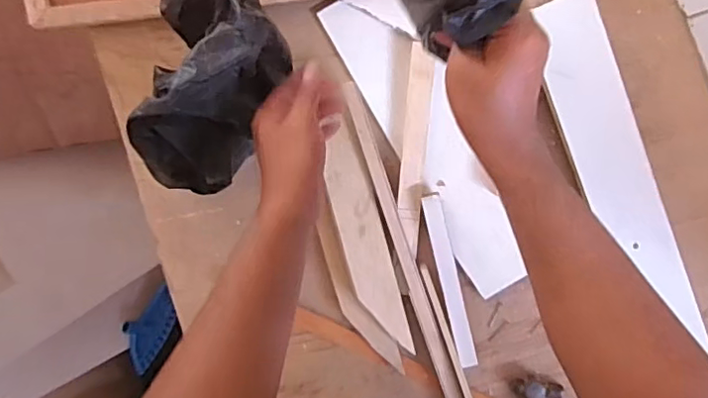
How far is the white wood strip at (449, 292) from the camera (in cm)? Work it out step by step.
Endpoints: (428, 193), (469, 368)
Real size ≈ 20.3 cm
Size in pixels = √((469 - 428)² + (368 - 193)²) = 180 px
Focal length ≈ 580 px
Distance = focal length × real size / size in pixels = 580 × 20.3 / 180 = 65.4 cm
